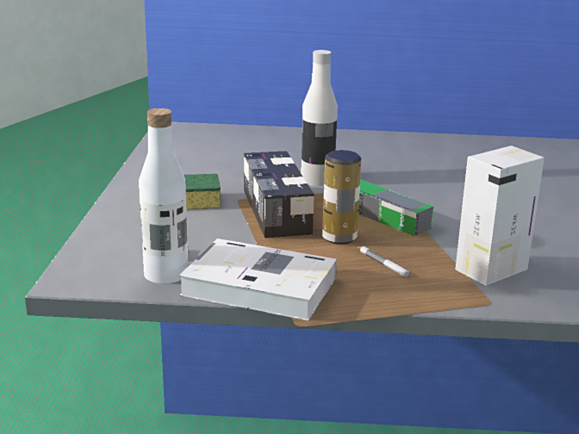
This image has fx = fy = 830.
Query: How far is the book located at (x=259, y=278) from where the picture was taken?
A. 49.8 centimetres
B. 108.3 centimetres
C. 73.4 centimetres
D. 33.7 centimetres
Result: B. 108.3 centimetres
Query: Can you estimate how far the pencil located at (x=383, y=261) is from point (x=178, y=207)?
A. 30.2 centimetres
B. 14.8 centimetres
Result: A. 30.2 centimetres
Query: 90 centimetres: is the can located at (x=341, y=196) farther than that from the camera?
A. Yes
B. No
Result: A. Yes
